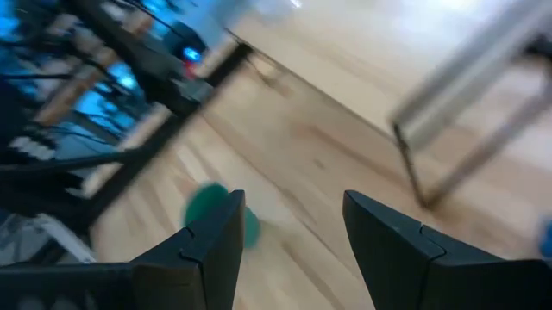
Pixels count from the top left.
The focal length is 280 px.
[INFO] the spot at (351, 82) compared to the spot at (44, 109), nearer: the spot at (351, 82)
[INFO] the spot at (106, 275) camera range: 3.4 cm
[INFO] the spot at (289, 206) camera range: 42.7 cm
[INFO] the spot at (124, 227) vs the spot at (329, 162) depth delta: 16.5 cm
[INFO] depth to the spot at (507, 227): 28.7 cm
